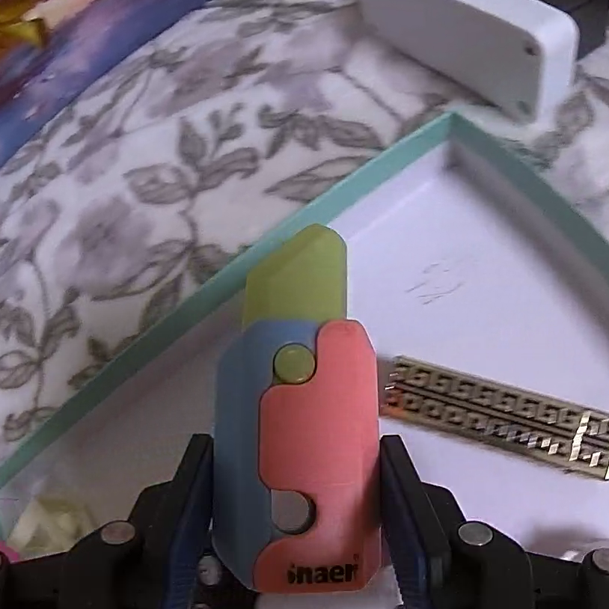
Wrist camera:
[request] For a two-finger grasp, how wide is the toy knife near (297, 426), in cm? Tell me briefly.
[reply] The toy knife near (297, 426) is roughly 4.0 centimetres across.
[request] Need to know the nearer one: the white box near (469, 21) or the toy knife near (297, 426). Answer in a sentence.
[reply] When the white box near (469, 21) and the toy knife near (297, 426) are compared by distance to the camera, the closer is the toy knife.
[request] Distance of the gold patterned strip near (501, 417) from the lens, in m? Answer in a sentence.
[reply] The gold patterned strip near (501, 417) has a depth from the camera of 0.128 metres.
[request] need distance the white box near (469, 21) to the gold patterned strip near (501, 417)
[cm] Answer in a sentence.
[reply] In the real scene, the white box near (469, 21) and the gold patterned strip near (501, 417) are separated by 15.8 centimetres, point to point.
